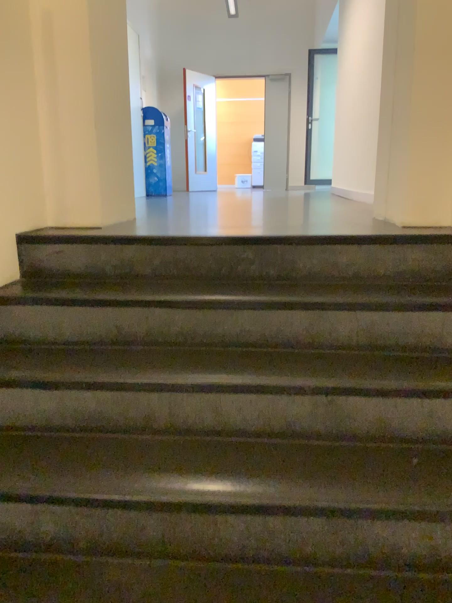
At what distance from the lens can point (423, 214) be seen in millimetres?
1979

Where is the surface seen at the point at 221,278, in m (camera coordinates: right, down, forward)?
(-0.01, -0.06, 1.82)

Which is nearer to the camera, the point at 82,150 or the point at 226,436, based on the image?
the point at 226,436

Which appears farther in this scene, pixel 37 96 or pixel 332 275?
pixel 37 96

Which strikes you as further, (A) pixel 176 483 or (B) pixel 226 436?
(B) pixel 226 436

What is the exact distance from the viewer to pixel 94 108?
2.11 metres

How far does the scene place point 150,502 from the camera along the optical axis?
1160 mm

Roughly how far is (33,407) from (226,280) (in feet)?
2.51

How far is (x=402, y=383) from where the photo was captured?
1.35 meters

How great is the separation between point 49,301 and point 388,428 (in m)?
1.12

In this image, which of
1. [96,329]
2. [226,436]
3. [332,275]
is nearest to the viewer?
[226,436]

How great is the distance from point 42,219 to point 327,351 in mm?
1289

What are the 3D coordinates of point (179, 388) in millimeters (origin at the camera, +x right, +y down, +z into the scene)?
(-128, 260, 1395)

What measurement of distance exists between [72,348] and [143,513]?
60 centimetres

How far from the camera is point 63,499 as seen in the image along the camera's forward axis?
46.7 inches

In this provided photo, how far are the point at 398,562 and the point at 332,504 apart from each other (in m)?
0.20

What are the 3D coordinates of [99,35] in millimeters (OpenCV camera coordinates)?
(-551, -1132, 2195)

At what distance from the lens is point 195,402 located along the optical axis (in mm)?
1394

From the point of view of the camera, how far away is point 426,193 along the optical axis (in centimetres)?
195

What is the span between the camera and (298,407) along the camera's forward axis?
1371mm

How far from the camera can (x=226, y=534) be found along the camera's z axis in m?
1.16

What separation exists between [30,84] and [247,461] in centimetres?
161

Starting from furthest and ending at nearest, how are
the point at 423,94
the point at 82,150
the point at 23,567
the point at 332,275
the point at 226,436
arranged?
the point at 82,150, the point at 423,94, the point at 332,275, the point at 226,436, the point at 23,567
